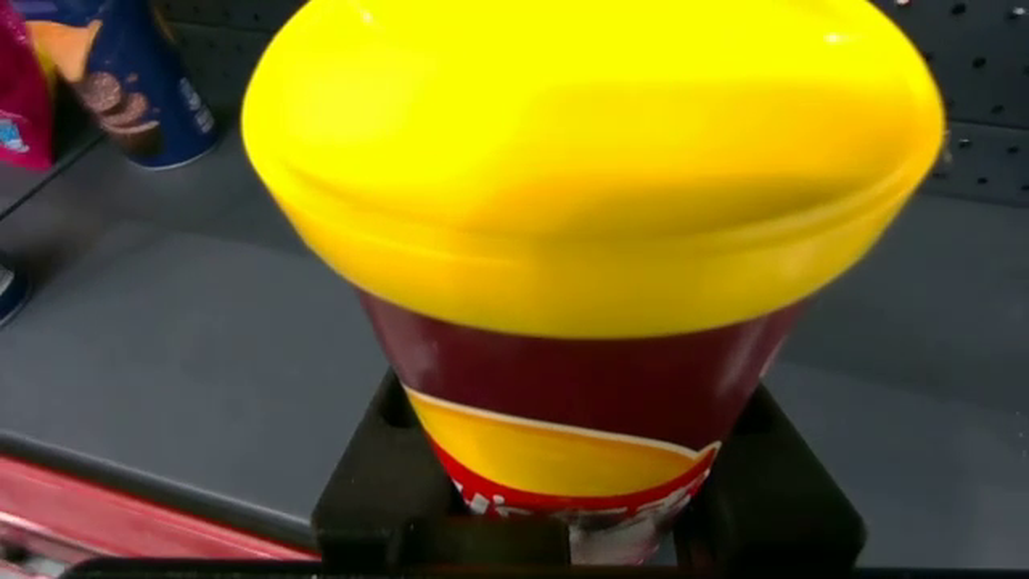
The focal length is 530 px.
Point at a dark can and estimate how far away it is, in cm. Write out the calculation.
Location: (105, 37)
Opposite edges: (80, 97), (170, 32)
Apparent span = √((170 - 80)² + (97 - 32)²) = 111 px
True span ≈ 6.5 cm
Depth = focal length · true span / apparent span = 530 · 6.5 / 111 = 31.0 cm
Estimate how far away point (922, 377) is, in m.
0.259
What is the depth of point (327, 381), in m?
0.253
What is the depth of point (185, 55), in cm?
40.1
